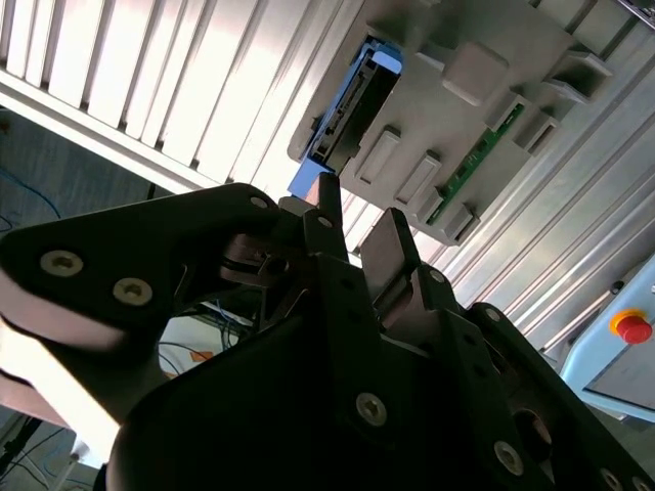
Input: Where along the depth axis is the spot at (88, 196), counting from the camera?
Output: 139.9cm
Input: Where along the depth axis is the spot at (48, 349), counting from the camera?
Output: 6.5cm
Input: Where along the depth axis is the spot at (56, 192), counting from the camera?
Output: 140.2cm
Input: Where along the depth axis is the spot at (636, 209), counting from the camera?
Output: 41.2cm
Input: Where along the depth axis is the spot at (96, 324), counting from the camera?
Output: 6.3cm
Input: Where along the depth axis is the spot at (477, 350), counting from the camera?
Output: 9.2cm
